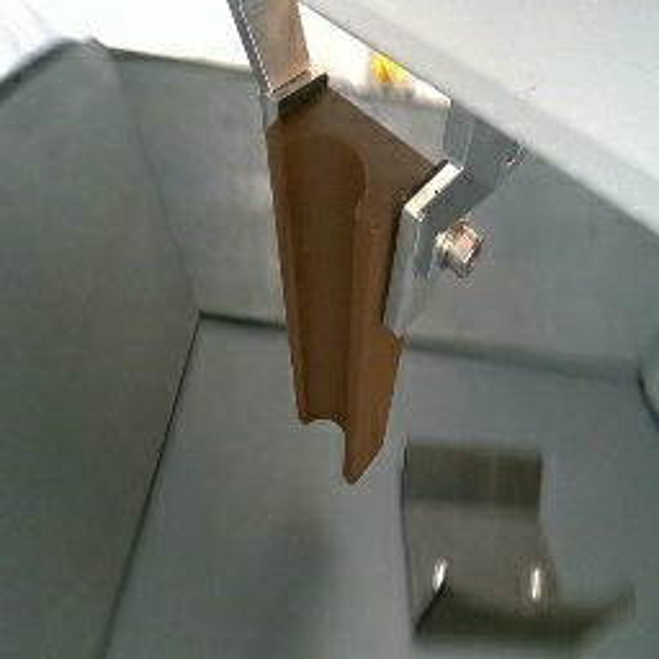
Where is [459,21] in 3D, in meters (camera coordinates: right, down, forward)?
(0.025, -0.043, 0.073)

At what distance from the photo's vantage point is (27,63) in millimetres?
363

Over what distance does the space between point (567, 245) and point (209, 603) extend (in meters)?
0.456

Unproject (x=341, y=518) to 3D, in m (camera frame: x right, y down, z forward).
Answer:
(0.016, 0.114, 0.329)

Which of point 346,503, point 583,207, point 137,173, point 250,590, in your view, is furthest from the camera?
point 583,207

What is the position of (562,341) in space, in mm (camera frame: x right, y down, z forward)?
(274, 8, 455)

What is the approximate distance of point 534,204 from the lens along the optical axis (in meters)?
0.455

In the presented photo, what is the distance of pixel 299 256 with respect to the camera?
0.527 ft

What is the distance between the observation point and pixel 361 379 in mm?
155

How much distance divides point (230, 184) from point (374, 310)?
0.341m

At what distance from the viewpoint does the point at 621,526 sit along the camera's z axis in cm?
35.4

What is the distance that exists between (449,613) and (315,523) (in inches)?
4.44

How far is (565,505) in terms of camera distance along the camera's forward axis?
0.359 metres

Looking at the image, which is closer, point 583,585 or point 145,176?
point 583,585

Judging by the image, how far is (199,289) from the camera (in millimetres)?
428

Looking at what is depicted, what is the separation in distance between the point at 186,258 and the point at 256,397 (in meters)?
0.139

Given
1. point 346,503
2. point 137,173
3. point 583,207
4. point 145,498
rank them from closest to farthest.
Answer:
point 145,498, point 346,503, point 137,173, point 583,207

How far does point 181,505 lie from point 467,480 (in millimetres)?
234

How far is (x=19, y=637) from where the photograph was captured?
22.2 centimetres

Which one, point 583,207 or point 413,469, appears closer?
point 413,469

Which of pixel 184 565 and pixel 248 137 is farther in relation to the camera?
pixel 248 137

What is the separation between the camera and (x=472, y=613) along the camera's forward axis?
255 millimetres

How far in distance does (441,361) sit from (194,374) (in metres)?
0.260
